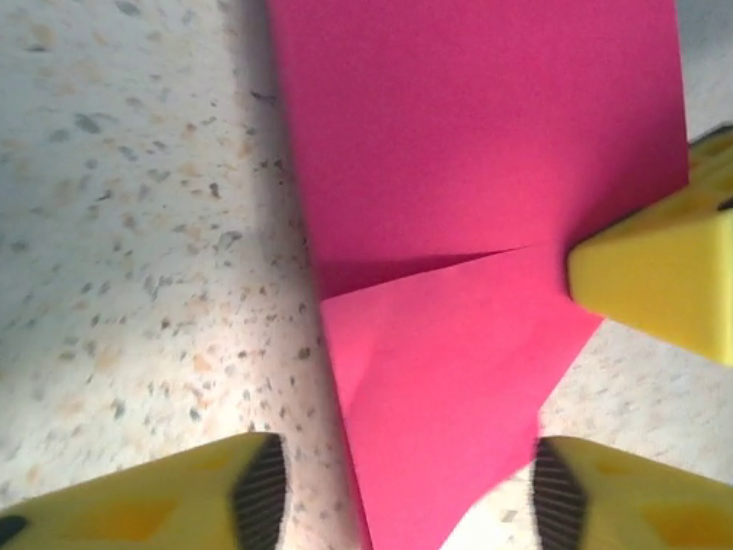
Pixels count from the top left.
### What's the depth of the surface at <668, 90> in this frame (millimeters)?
Around 134 millimeters

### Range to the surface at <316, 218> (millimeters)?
Around 128 millimeters

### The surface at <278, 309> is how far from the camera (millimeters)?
Around 147 millimeters

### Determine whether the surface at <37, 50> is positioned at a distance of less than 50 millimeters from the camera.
No

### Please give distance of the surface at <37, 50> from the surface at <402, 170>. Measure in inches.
Around 3.0 inches

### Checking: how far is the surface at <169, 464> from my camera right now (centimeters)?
Around 7.9 centimeters

